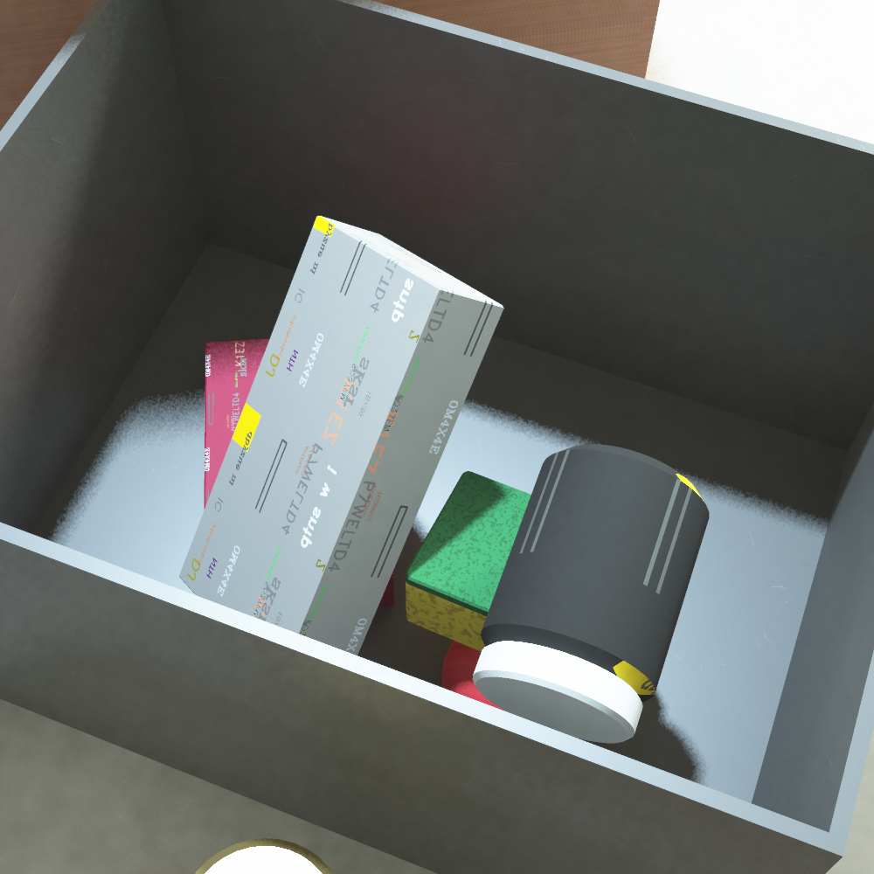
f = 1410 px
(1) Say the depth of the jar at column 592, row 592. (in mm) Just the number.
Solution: 535
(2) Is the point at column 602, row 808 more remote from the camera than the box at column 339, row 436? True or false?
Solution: false
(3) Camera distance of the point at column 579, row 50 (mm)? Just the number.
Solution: 778
